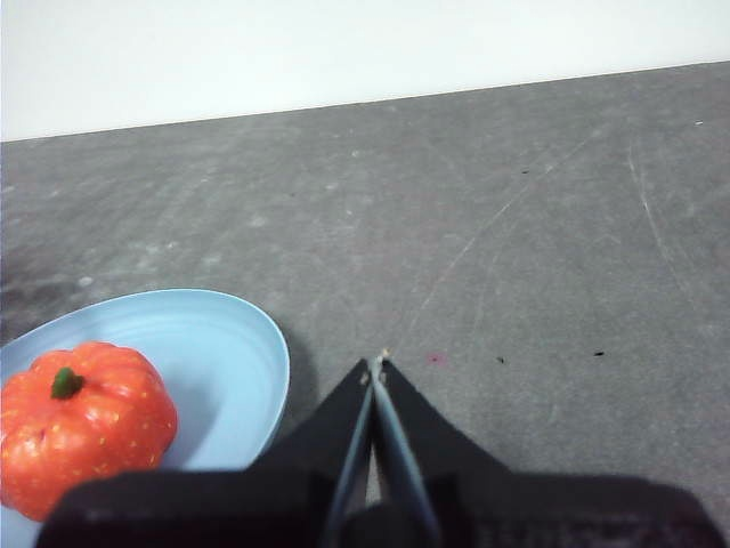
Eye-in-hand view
> Which is at a greater distance from the camera, the pumpkin @ (83, 421) or the blue plate @ (218, 355)?
the blue plate
> Which is at a greater distance from the camera, point (146, 42) or point (398, 365)?
point (146, 42)
> Which is at a greater distance from the camera, point (159, 96) or point (627, 107)?
point (159, 96)
> Which is at a greater distance from the camera, point (491, 251) or point (194, 163)?
point (194, 163)
> How far away does point (496, 360) sit from the point where this was shot?
11.4 in
> Point (496, 360) is how far from the pumpkin @ (83, 421)?
8.0 in
